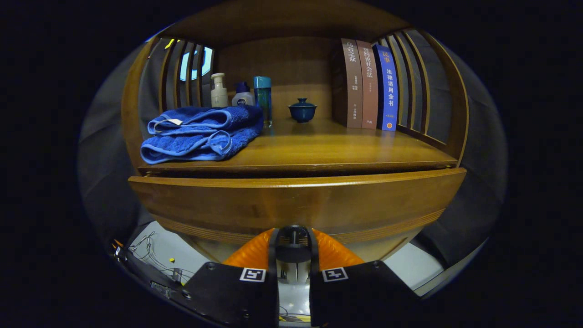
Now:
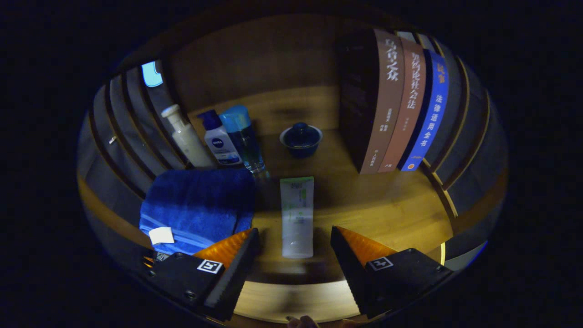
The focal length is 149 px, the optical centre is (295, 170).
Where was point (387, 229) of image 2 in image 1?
[377, 143]
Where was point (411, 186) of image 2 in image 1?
[392, 134]
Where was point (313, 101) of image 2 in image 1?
[312, 94]
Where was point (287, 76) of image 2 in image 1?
[296, 76]
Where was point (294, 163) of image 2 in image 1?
[295, 124]
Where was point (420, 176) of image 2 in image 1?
[400, 133]
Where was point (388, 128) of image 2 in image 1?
[358, 88]
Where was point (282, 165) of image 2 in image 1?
[285, 124]
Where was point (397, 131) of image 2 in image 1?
[365, 91]
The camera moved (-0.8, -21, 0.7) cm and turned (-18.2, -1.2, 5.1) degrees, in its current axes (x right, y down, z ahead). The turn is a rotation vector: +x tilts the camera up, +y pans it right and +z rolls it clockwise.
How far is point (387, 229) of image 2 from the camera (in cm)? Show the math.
Same point in image 1: (377, 143)
Lens distortion: too large to triangulate
Depth by eye ≈ 16.2 cm
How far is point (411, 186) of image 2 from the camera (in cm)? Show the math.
Same point in image 1: (392, 134)
Lens distortion: too large to triangulate
Depth by eye ≈ 20.1 cm
